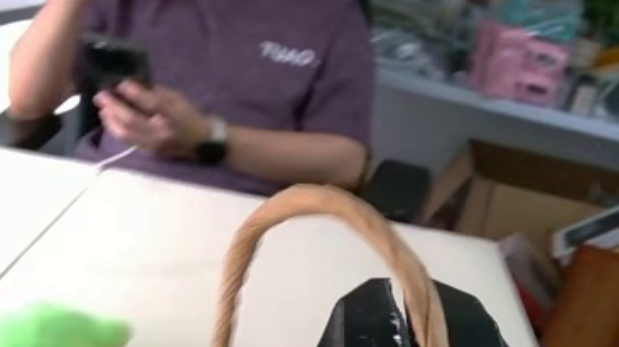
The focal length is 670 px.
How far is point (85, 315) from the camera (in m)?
0.366
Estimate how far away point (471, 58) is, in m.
1.496
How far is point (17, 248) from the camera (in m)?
0.504
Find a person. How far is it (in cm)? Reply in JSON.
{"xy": [240, 39], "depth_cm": 100.2}
